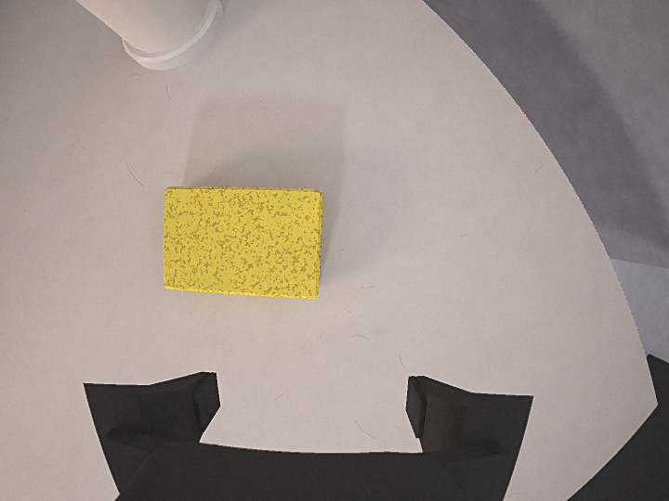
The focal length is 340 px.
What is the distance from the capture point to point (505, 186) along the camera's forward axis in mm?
247

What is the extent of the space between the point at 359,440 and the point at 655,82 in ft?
1.843

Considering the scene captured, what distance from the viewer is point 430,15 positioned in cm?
23.1

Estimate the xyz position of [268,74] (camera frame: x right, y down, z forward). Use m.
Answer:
(-0.051, -0.136, 0.233)

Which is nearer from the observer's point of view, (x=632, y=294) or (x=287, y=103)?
(x=287, y=103)

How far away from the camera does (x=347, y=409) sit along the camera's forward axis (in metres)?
0.261

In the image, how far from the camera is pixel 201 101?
0.767 feet

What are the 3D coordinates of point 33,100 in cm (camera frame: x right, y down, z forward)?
(-31.1, -15.5, 22.5)

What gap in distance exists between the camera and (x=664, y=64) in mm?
228

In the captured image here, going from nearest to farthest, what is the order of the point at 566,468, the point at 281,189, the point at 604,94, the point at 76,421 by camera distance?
1. the point at 281,189
2. the point at 76,421
3. the point at 566,468
4. the point at 604,94

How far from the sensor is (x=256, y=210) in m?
0.213

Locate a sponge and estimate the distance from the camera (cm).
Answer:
(242, 240), 21.5 cm

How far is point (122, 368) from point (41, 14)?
41.0 centimetres

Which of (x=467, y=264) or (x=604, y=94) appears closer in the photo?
(x=467, y=264)

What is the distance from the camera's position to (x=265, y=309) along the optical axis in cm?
25.1

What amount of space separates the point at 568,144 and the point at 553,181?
1.344ft

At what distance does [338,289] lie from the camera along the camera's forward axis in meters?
0.251

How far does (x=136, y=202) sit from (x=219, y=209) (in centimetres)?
9.1
